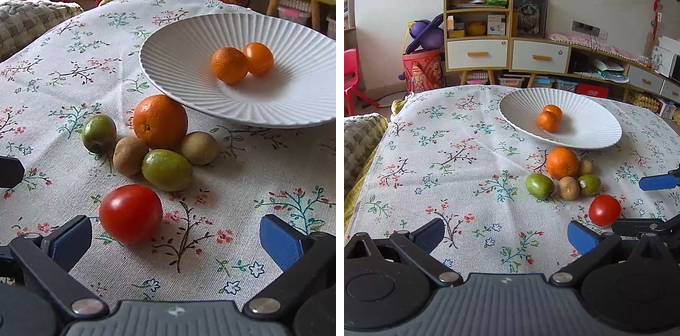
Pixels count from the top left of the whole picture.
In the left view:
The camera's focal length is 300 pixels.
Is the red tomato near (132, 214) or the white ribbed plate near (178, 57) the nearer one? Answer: The red tomato.
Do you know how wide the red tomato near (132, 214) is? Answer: Roughly 3.6cm.
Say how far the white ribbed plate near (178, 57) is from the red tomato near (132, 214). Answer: Roughly 18.2cm.
